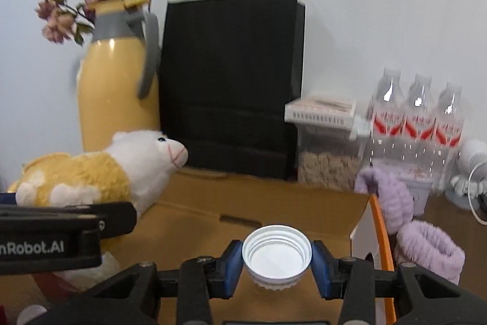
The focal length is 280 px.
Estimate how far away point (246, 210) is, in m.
0.35
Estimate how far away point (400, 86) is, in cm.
43.8
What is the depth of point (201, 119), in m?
0.46
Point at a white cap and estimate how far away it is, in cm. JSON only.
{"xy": [275, 253], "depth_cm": 13.1}
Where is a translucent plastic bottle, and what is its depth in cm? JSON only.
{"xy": [386, 109], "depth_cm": 44.2}
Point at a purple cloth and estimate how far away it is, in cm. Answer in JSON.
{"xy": [423, 244], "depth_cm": 26.1}
